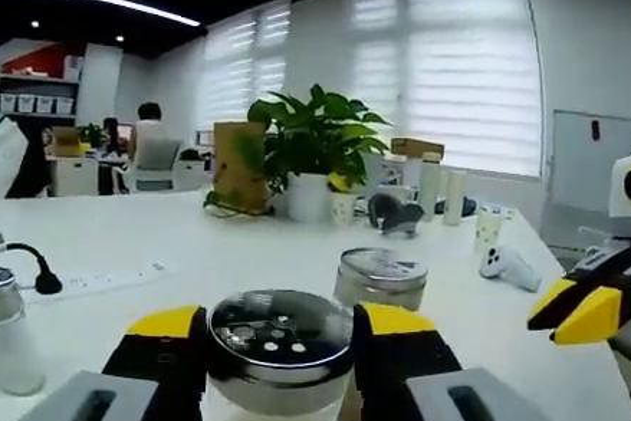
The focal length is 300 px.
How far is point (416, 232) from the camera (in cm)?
75.4
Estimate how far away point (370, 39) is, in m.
2.41
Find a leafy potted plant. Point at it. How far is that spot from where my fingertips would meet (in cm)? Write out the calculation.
Where the fingertips would meet: pixel (277, 290), depth ≈ 12.4 cm
Leafy potted plant: pixel (322, 135), depth ≈ 74.3 cm
Ahead = object depth - fingertip depth = 74.3 - 12.4 = 61.9 cm
Right of the fingertips ≈ 10.1 cm
Down from the fingertips ≈ -14.6 cm
Straight-line distance = √(ahead² + right² + down²) = √(61.9² + 10.1² + (-14.6)²) = 64.4 cm
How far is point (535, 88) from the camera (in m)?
1.53
